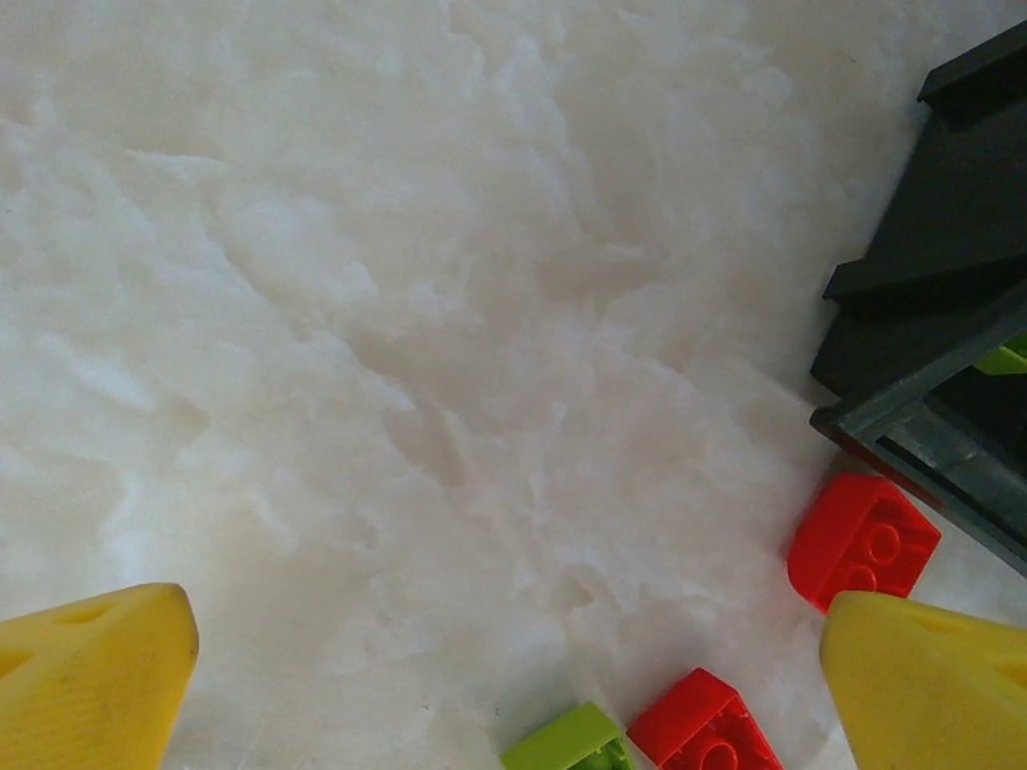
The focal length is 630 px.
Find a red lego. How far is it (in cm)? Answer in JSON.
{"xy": [864, 538], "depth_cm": 20.1}
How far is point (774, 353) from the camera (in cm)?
21.7
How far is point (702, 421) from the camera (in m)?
0.208
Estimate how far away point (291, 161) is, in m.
0.172
